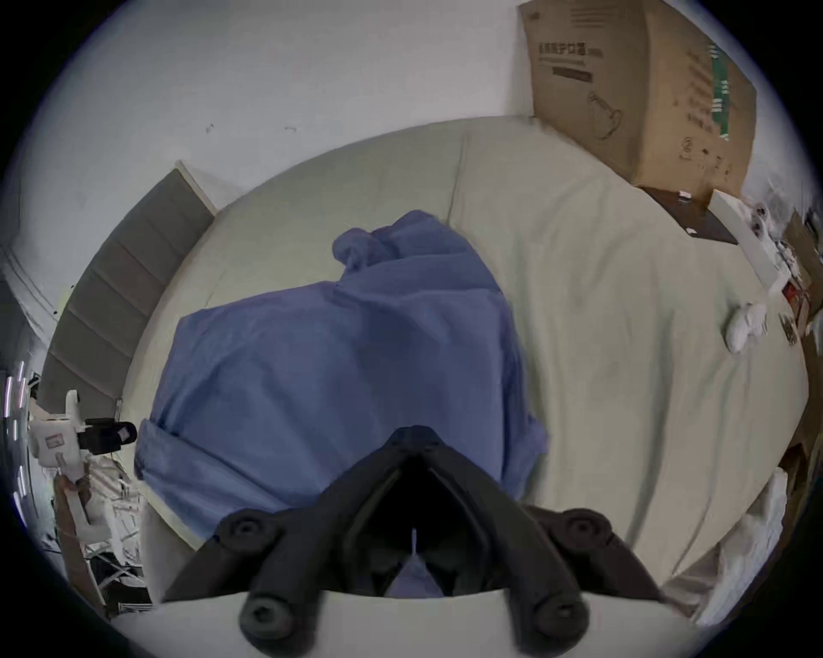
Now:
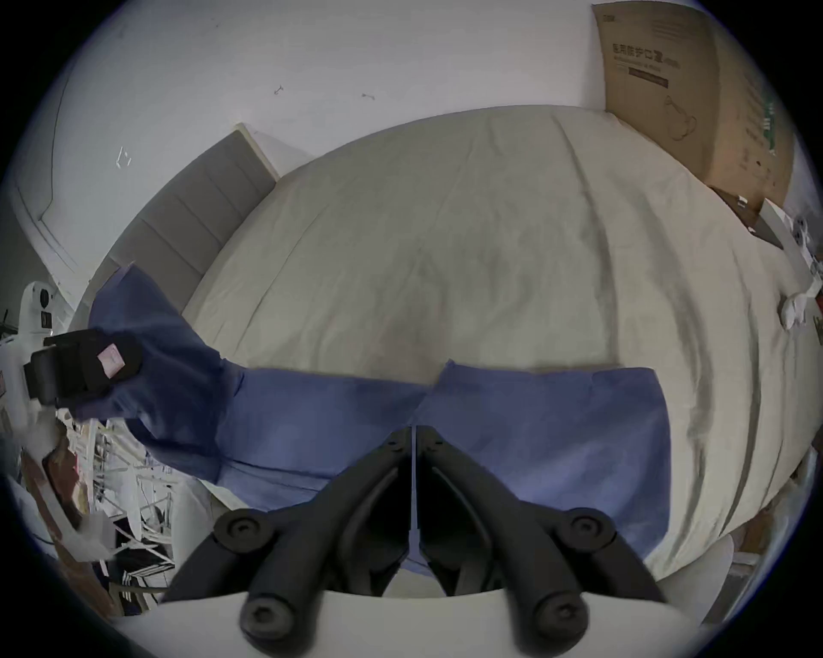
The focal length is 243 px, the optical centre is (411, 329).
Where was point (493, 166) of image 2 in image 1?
[370, 209]
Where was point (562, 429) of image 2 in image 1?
hidden
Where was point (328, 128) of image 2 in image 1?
[257, 162]
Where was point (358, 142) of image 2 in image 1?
[283, 175]
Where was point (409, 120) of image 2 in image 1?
[331, 148]
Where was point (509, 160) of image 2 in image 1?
[389, 198]
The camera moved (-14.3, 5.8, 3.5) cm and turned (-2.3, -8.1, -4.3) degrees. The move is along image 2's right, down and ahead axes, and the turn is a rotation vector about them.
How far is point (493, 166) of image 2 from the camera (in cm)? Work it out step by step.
In image 1: (370, 209)
Lens distortion: too large to triangulate
Depth by eye ≈ 35.1 cm
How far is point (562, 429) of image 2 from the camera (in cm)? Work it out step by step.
In image 1: hidden, so can't triangulate
Depth by eye ≈ 14.4 cm
